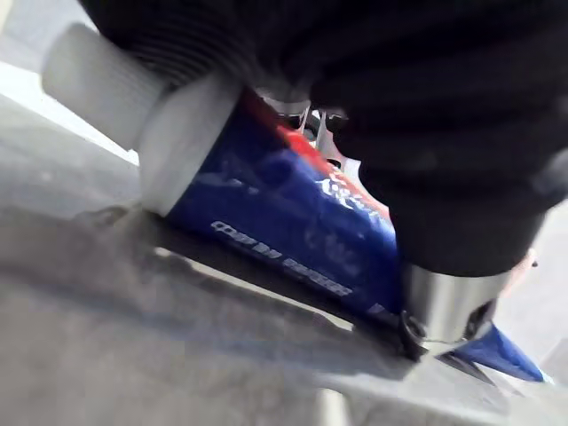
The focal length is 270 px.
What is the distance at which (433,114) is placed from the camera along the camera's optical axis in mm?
54

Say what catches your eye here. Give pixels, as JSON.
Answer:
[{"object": "tube", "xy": [265, 213]}]

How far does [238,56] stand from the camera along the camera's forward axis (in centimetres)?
6.3

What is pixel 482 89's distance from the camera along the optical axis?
0.046 metres

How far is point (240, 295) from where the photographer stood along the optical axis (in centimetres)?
8.0

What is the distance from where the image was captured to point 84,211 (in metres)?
0.075

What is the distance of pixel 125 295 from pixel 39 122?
0.096 metres

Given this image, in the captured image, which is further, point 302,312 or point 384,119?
point 302,312

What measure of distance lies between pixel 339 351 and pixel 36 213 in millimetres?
90

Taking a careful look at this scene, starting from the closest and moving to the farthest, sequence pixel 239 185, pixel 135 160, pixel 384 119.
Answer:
pixel 384 119 → pixel 239 185 → pixel 135 160

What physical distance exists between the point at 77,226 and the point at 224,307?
43 mm

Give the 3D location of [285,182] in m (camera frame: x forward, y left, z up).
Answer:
(0.085, 0.002, 0.012)

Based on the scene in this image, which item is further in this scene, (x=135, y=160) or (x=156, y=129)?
(x=135, y=160)

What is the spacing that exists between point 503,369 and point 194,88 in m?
0.285

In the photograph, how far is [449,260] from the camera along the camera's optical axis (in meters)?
0.079

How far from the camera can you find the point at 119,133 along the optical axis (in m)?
0.074

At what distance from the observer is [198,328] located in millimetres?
63

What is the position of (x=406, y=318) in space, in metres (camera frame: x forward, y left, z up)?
(0.103, -0.044, -0.038)
